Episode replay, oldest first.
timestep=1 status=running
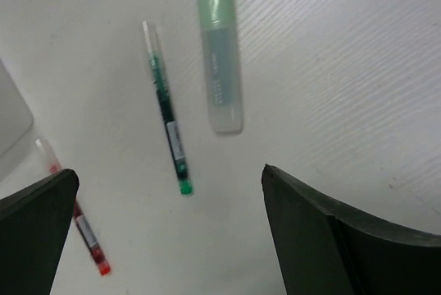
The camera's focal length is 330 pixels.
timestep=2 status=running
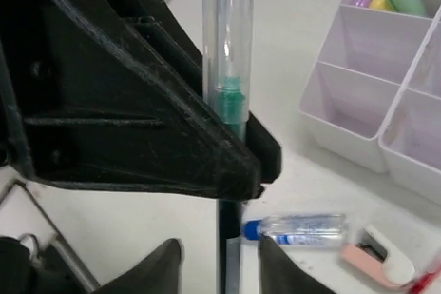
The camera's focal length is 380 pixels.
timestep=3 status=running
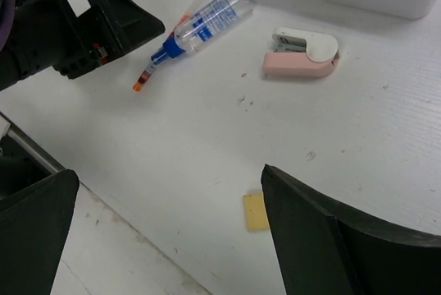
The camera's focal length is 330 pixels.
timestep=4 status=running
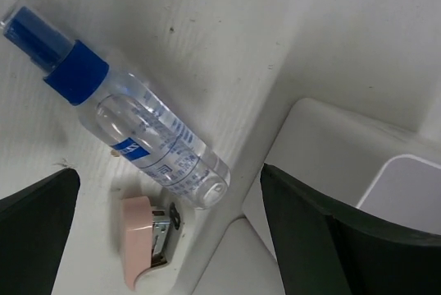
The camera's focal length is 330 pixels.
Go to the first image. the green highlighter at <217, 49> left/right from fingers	right by 3.2 cm
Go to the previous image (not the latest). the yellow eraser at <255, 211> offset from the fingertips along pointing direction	5.3 cm
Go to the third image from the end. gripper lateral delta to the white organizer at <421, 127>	right by 17.7 cm
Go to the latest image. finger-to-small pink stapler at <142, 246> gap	5.6 cm
